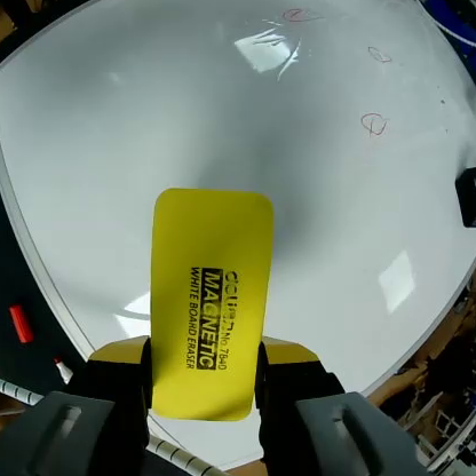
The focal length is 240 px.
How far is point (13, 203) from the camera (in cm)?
17.4
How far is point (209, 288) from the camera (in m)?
0.087
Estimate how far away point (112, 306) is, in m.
0.179
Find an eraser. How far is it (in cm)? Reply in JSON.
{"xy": [209, 299], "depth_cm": 8.7}
